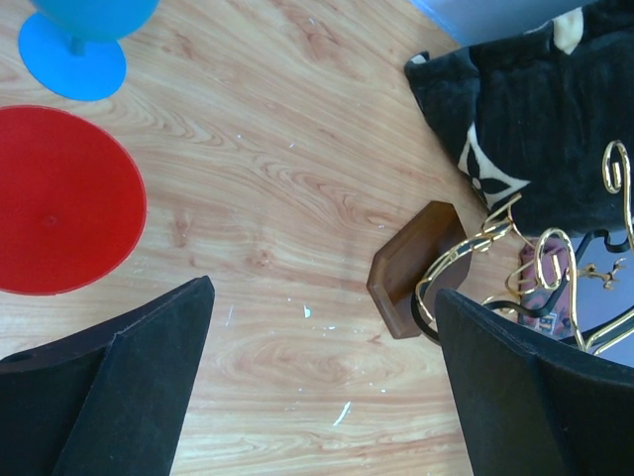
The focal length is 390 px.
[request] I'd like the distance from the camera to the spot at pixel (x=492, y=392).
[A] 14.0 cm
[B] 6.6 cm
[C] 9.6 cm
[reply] C
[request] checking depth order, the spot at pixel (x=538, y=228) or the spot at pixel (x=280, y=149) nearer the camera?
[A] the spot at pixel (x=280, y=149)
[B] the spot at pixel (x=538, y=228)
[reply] A
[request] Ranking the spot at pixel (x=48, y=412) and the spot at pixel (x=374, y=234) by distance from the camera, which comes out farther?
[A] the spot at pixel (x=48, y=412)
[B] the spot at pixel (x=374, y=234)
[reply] B
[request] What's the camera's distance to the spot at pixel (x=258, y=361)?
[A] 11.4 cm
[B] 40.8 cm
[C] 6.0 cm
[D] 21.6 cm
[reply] B
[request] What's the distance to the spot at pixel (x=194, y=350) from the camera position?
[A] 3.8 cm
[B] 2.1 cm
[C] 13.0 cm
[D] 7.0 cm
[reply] C
